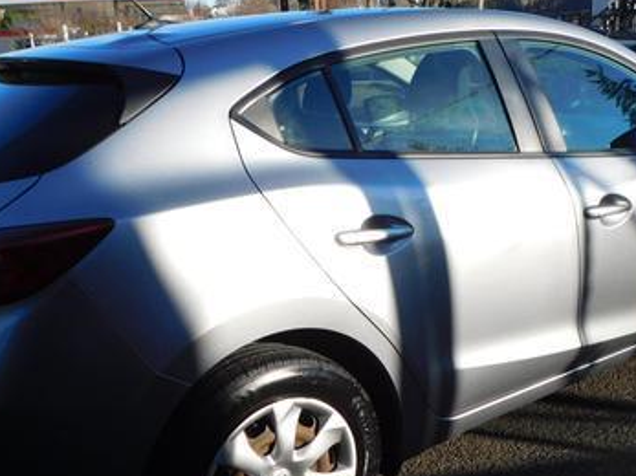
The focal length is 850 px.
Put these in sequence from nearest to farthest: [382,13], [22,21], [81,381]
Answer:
[81,381]
[382,13]
[22,21]

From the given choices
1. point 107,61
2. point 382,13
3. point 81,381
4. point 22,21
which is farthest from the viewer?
point 22,21

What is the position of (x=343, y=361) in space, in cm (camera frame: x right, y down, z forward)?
(8, 37, 252)

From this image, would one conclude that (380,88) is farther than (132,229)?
Yes

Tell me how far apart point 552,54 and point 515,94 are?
310 millimetres

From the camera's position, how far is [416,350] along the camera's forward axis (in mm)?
2608

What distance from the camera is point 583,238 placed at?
2.99 metres

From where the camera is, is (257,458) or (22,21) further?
(22,21)

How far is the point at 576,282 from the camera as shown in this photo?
3.00 m

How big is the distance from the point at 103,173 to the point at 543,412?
2.19 meters

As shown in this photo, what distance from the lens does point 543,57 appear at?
3170 mm

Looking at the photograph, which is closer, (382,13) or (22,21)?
(382,13)

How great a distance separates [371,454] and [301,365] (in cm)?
45

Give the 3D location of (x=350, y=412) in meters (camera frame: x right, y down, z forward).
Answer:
(0.10, 0.51, 2.47)

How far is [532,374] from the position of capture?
2.97 m

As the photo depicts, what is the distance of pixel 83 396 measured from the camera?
6.69 ft

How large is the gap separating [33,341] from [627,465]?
2.16m

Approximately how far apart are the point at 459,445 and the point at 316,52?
5.38ft

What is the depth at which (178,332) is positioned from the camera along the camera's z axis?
6.90 feet

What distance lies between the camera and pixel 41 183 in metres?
2.15

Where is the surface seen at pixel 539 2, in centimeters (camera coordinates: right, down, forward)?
(1407, -1485, 5437)

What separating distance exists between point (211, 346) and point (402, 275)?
660 mm

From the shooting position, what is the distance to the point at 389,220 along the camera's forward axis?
2512 mm
